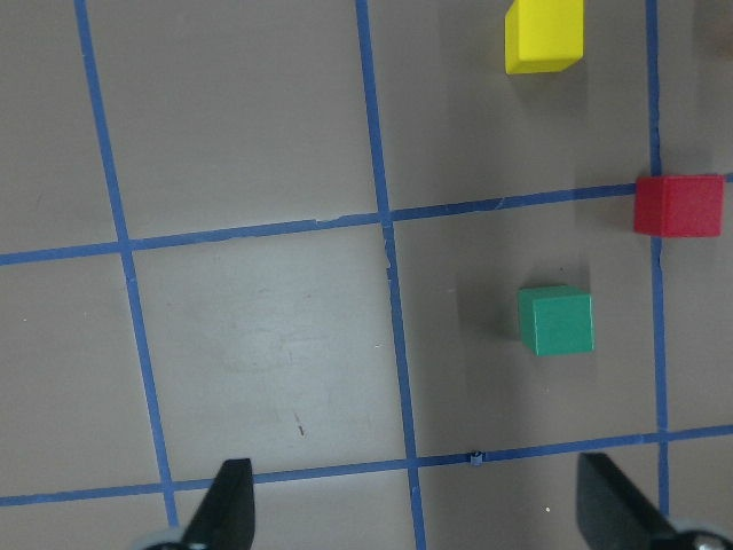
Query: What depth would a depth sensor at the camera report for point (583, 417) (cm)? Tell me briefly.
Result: I'd say 50.4 cm.
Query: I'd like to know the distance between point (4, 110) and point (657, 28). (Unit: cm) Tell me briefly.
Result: Roughly 57.4 cm in a straight line.
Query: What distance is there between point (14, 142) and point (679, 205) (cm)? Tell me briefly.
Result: Close to 57.1 cm.
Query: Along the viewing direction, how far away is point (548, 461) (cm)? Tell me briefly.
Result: Roughly 51.2 cm from the viewpoint.
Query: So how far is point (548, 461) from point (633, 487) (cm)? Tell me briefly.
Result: They're about 42.2 cm apart.
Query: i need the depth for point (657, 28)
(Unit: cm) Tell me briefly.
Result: Roughly 44.9 cm from the viewpoint.
